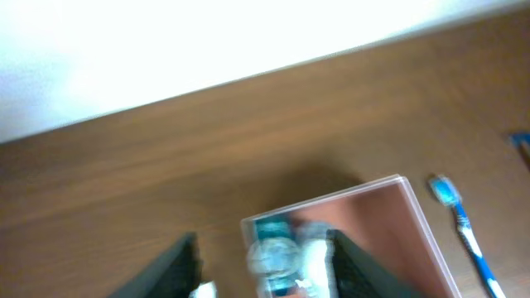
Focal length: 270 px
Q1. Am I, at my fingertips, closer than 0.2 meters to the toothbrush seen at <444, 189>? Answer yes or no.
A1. no

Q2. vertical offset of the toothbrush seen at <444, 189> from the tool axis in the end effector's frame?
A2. down: 0.151 meters

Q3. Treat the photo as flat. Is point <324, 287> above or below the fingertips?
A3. below

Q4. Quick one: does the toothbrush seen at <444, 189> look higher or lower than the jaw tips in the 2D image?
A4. higher

